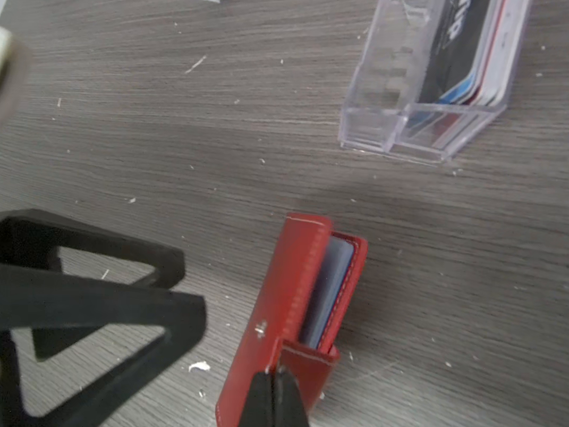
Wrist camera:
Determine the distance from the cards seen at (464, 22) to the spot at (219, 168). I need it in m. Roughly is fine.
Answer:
0.17 m
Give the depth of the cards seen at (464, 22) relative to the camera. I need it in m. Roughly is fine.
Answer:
0.14 m
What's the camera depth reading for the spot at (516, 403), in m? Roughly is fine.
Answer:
0.15 m
